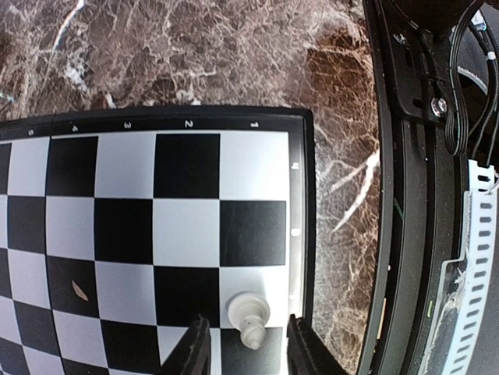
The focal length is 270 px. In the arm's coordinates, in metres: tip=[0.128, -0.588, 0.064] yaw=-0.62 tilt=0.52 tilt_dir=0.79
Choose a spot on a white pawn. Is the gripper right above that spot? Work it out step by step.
White pawn: pixel (248, 313)
Spot straight below the gripper: (249, 330)
Gap right in the image ≈ 0.000 m
Gap up in the image ≈ 0.003 m
Image right, in the arm's axes = (cos(yaw), sin(yaw)) = (cos(-0.62), sin(-0.62)) = (0.814, -0.581)
Image up, in the arm's axes = (-sin(yaw), cos(yaw)) = (0.581, 0.814)
Move = gap right × image right + gap up × image up = 0.000 × (0.814, -0.581) + 0.003 × (0.581, 0.814) = (0.002, 0.002) m
Goal = tip + move = (0.128, -0.588) + (0.002, 0.002) = (0.130, -0.586) m
Length of the move = √(0.002² + 0.002²) = 0.003 m
Lined up (within 0.02 m)? 0.003 < 0.02, so yes
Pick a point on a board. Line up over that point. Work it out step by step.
Board: pixel (188, 203)
Spot straight below the gripper: (249, 330)
Gap right in the image ≈ -0.025 m
Gap up in the image ≈ 0.051 m
Image right, in the arm's axes = (cos(yaw), sin(yaw)) = (cos(-0.62), sin(-0.62)) = (0.814, -0.581)
Image up, in the arm's axes = (-sin(yaw), cos(yaw)) = (0.581, 0.814)
Move = gap right × image right + gap up × image up = -0.025 × (0.814, -0.581) + 0.051 × (0.581, 0.814) = (0.009, 0.056) m
Goal = tip + move = (0.128, -0.588) + (0.009, 0.056) = (0.137, -0.532) m
Length of the move = √(0.009² + 0.056²) = 0.057 m
Lined up already (within 0.02 m)? 0.057 ≥ 0.02, so no
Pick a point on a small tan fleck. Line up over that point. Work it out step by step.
Small tan fleck: pixel (80, 291)
Spot straight below the gripper: (249, 330)
Gap right in the image ≈ -0.085 m
Gap up in the image ≈ 0.004 m
Image right, in the arm's axes = (cos(yaw), sin(yaw)) = (cos(-0.62), sin(-0.62)) = (0.814, -0.581)
Image up, in the arm's axes = (-sin(yaw), cos(yaw)) = (0.581, 0.814)
Move = gap right × image right + gap up × image up = -0.085 × (0.814, -0.581) + 0.004 × (0.581, 0.814) = (-0.067, 0.053) m
Goal = tip + move = (0.128, -0.588) + (-0.067, 0.053) = (0.061, -0.535) m
Length of the move = √((-0.067)² + 0.053²) = 0.085 m
Lined up already (within 0.02 m)? 0.085 ≥ 0.02, so no
